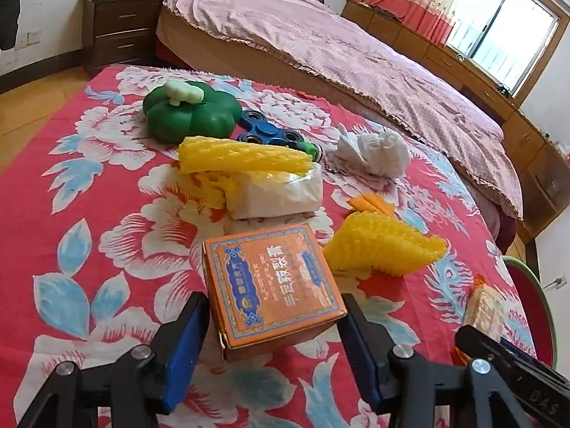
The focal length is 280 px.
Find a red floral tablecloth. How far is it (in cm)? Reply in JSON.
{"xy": [52, 244], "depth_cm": 13.4}
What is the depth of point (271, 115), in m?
0.30
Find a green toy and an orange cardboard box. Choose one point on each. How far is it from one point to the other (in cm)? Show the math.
Green toy: pixel (187, 115), depth ≈ 21.1 cm
Orange cardboard box: pixel (272, 283), depth ≈ 10.6 cm
Gap in the image plane ≈ 13.5 cm
Depth gap = 21.1 - 10.6 = 10.5 cm
Distance = √(gap in the image plane² + depth gap²) = √(13.5² + 10.5²) = 17.1 cm
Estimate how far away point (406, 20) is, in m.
2.26
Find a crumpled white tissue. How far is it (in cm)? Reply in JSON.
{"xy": [373, 151], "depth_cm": 26.2}
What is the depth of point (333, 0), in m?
2.35
